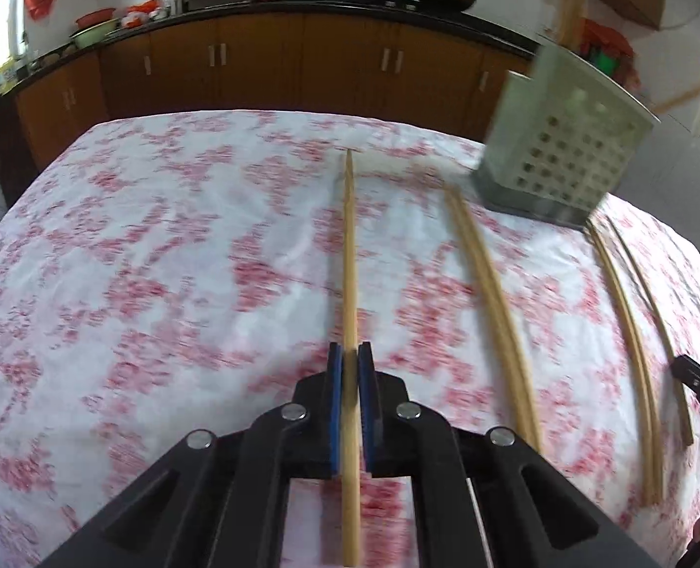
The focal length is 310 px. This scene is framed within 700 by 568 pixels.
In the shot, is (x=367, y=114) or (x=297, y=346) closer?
(x=297, y=346)

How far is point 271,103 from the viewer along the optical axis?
3.835 ft

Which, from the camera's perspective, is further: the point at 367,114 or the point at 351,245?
the point at 367,114

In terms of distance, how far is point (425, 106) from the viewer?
1.15m

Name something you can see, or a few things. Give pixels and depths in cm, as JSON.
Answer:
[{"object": "floral tablecloth", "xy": [104, 253], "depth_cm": 14.5}, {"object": "perforated utensil basket", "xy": [569, 154], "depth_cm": 17.0}]

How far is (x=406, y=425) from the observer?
0.07m

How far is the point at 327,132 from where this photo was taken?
0.26 metres

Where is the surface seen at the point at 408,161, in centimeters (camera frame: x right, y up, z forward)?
(5.0, 10.5, 24.4)

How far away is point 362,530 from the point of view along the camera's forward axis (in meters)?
0.09

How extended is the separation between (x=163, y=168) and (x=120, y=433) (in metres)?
0.20

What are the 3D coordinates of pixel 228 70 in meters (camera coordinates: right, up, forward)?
(-0.536, 0.938, 1.020)

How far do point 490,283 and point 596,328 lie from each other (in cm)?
9.4

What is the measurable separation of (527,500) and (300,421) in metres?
0.06

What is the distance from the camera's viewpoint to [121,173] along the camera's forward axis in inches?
7.78

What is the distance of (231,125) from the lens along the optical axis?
258mm

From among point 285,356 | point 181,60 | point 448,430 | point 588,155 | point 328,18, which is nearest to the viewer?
point 448,430

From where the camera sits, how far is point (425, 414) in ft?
0.23

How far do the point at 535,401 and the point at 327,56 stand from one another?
133.3 cm
